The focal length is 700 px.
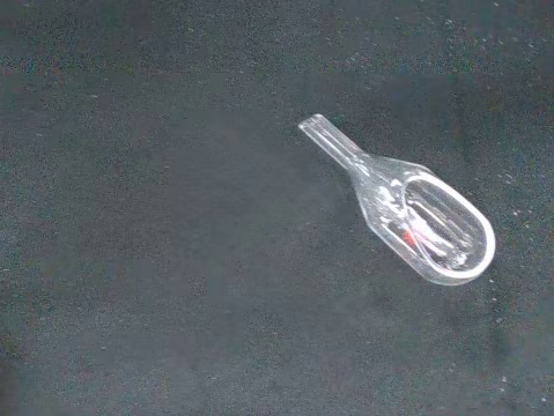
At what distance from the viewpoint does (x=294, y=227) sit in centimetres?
32.1

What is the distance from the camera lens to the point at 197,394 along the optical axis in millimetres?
284

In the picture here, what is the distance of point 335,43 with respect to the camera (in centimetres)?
37.9

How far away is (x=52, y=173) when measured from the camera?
34.0 centimetres

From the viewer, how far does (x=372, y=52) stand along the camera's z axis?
14.75 inches

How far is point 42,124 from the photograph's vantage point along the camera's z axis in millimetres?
356

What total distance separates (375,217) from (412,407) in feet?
0.280

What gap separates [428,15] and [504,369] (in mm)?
196

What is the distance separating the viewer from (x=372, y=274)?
0.307 meters

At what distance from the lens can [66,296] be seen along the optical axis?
307 mm

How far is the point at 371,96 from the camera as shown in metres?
0.360

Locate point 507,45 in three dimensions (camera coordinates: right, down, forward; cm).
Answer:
(11.9, -8.5, 37.5)

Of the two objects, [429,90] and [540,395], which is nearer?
[540,395]

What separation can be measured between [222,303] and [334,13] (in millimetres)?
181

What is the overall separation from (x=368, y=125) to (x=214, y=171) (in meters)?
0.079

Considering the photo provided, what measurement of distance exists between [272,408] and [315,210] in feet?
0.302

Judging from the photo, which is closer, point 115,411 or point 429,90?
point 115,411

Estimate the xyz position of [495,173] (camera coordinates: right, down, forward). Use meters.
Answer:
(0.101, -0.016, 0.333)

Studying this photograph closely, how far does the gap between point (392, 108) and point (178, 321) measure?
15.1cm

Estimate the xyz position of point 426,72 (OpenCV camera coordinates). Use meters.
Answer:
(0.076, -0.070, 0.367)
